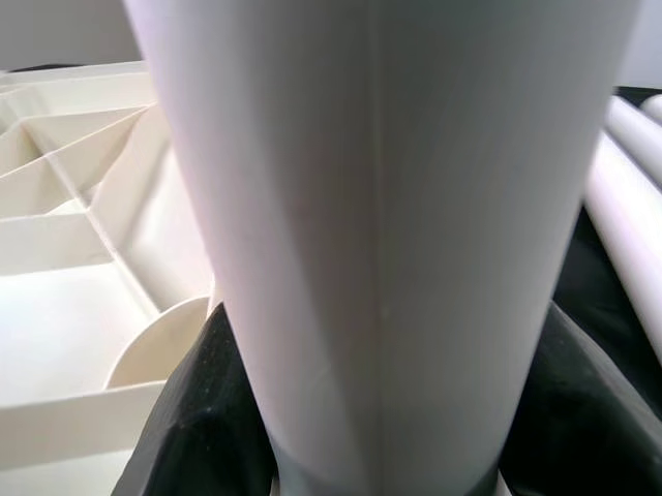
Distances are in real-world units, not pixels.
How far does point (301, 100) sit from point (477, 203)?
0.073ft

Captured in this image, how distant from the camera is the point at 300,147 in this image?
0.145 ft

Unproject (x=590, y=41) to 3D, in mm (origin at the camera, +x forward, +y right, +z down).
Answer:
(42, 26, -20)

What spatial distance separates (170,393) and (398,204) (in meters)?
0.043

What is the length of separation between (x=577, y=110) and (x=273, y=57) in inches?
1.30

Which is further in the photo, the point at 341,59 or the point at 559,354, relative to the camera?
the point at 559,354

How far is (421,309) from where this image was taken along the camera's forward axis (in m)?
0.052

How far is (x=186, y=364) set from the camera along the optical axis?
63 mm

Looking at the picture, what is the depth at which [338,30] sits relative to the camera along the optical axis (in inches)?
1.51

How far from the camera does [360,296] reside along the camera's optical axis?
0.166 feet

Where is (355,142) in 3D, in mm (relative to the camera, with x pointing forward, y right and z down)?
(43, 2, -10)

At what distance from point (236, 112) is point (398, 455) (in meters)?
0.047

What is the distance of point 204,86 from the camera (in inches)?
1.79

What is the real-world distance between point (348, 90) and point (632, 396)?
5.6 centimetres

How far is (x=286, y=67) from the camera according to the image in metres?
0.041

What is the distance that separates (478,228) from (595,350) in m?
0.031

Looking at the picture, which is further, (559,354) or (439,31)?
(559,354)

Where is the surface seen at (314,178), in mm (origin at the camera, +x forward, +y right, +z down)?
(45, -2, -7)

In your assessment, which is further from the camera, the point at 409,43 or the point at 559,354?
the point at 559,354

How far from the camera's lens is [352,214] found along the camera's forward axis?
4.6 cm

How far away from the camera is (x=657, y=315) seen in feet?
0.630
